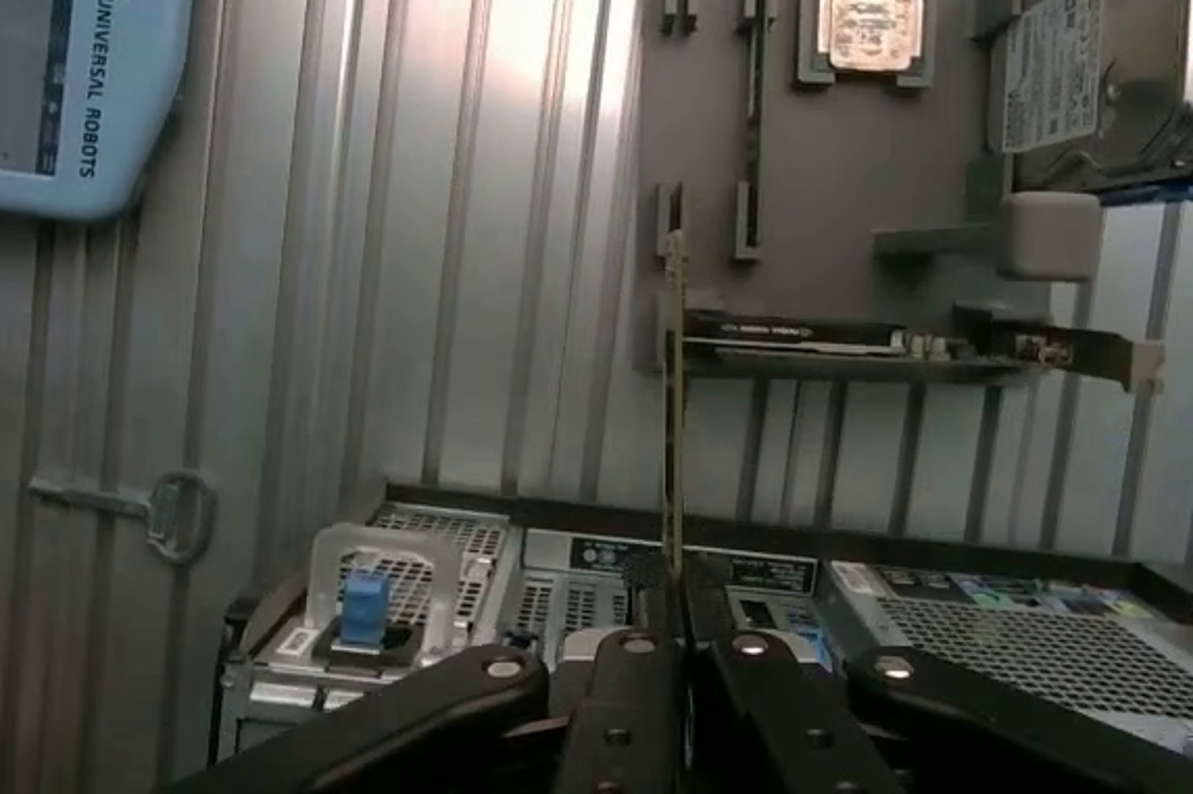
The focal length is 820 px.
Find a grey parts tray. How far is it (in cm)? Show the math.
Location: (795, 155)
Edge pixels: (641, 149), (985, 108)
Apparent size = √((985 − 641)² + (149 − 108)²) = 346 px
Actual size ≈ 16.9 cm
Depth = focal length × actual size / apparent size = 820 × 16.9 / 346 = 40.1 cm
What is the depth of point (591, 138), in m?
0.404
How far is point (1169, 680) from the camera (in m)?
0.309
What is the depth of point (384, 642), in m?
0.262
